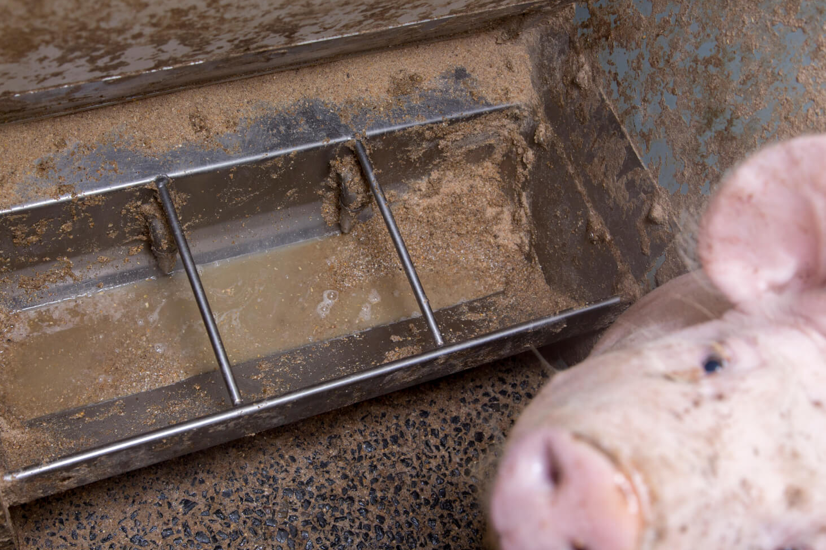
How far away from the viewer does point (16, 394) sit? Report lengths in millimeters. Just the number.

1246

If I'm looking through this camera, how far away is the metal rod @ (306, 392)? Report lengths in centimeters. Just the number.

115.1

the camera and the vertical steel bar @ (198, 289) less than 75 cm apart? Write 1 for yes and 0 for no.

0

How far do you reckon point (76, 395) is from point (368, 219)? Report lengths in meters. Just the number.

0.432

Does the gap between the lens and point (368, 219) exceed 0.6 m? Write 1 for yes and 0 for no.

1

